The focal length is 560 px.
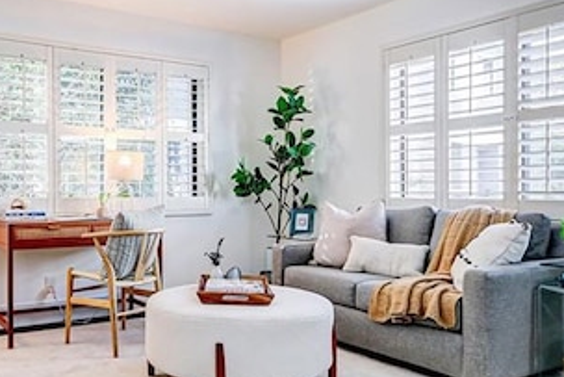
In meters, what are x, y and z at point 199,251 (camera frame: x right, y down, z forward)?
(-0.78, 0.59, 5.19)

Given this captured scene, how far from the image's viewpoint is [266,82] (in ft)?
18.7

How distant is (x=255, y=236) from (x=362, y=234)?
167 centimetres

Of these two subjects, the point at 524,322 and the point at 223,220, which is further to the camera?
the point at 223,220

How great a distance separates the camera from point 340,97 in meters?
5.25

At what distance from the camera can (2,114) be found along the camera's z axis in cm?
388

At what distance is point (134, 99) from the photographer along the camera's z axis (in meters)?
4.67

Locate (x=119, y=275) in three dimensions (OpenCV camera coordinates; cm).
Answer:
(-108, 58, 361)

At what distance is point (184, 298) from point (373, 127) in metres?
2.65

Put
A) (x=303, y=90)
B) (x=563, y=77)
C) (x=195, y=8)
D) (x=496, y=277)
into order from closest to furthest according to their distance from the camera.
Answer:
(x=496, y=277), (x=563, y=77), (x=195, y=8), (x=303, y=90)

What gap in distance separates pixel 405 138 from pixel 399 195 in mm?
461

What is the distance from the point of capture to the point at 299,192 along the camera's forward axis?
18.4ft

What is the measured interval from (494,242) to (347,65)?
7.81ft

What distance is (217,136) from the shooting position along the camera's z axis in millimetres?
5319

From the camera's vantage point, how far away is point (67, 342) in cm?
358

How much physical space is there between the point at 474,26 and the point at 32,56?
3232 millimetres

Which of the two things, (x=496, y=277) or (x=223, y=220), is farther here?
(x=223, y=220)

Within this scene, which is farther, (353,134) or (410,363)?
(353,134)

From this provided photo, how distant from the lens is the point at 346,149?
5200 millimetres

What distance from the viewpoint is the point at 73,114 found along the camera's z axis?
4260 millimetres

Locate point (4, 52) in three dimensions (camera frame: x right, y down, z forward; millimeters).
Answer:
(-2062, -1017, 3893)

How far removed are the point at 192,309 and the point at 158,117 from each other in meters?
2.54

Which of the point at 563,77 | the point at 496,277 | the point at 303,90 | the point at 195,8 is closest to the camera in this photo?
the point at 496,277
